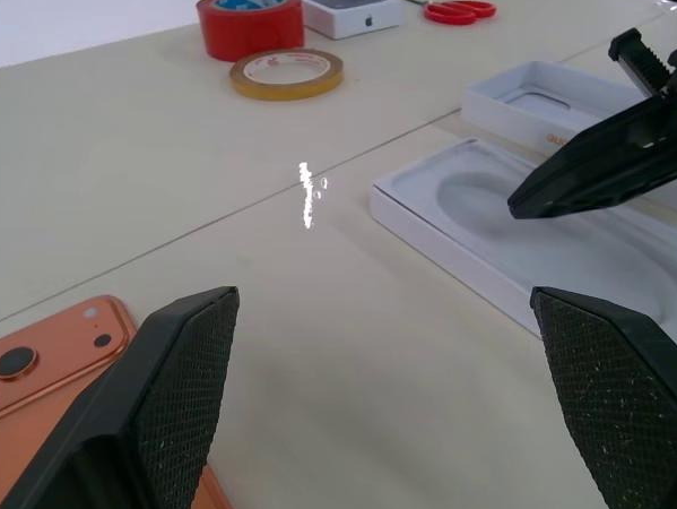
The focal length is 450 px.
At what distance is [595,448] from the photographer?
0.08m

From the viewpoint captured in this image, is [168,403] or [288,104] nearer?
[168,403]

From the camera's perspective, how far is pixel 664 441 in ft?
0.20

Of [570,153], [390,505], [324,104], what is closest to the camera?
[390,505]

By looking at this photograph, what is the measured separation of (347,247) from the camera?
0.24 meters

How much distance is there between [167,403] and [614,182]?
18.7 centimetres

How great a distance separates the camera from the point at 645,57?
0.695 ft

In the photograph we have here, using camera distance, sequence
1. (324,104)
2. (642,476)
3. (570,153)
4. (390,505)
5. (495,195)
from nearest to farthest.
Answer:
(642,476) < (390,505) < (570,153) < (495,195) < (324,104)

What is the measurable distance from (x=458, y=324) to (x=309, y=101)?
27.0cm

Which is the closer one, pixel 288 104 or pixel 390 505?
pixel 390 505

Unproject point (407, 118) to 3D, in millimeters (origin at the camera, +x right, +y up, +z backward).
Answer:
(56, 111, -364)

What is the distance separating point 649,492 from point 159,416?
0.235 ft

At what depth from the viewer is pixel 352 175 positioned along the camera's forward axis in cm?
30.1

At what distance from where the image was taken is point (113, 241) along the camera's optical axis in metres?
0.26

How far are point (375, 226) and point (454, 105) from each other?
18.1 cm

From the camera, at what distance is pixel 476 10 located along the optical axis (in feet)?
1.81

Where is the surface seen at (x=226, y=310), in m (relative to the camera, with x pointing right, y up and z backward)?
(-0.024, -0.012, -0.095)

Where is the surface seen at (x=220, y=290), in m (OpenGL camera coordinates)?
(-0.025, -0.008, -0.096)

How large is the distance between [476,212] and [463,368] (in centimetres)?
10.8

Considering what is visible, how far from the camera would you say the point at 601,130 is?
0.19 metres

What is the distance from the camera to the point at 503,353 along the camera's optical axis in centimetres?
18.6

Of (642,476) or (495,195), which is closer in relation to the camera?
(642,476)
